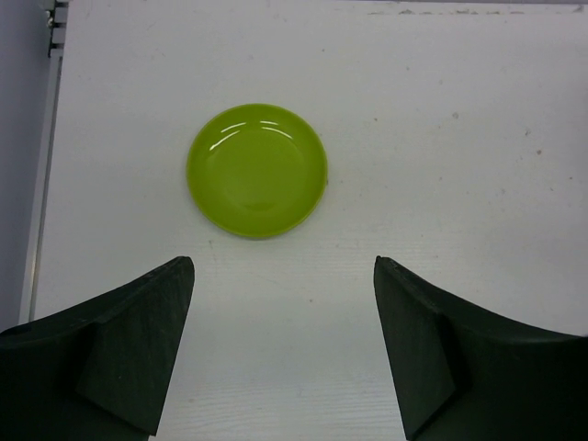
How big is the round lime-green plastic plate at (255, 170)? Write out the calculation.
Physical size ≈ 14.9 cm
Edge pixels: (186, 170), (326, 170)
Apparent size = 326 − 186 = 140 px
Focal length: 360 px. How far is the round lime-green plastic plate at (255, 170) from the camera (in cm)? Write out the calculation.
Distance from the camera = focal length × physical size ÷ apparent size = 360 × 14.9 ÷ 140 = 38.3 cm
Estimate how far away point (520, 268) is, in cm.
39.1
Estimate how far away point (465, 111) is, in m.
0.424
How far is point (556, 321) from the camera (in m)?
0.382
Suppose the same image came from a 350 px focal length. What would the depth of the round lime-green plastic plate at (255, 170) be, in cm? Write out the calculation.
Distance from the camera = focal length × physical size ÷ apparent size = 350 × 14.9 ÷ 140 = 37.2 cm
